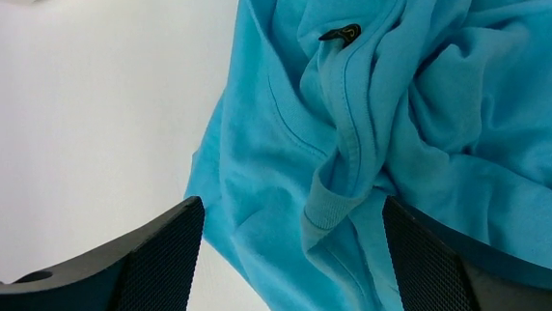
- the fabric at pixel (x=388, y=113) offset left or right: 4 cm to the right
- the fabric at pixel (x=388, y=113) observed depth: 16 cm
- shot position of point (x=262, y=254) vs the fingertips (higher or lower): lower
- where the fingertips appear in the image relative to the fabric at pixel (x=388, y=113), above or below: below
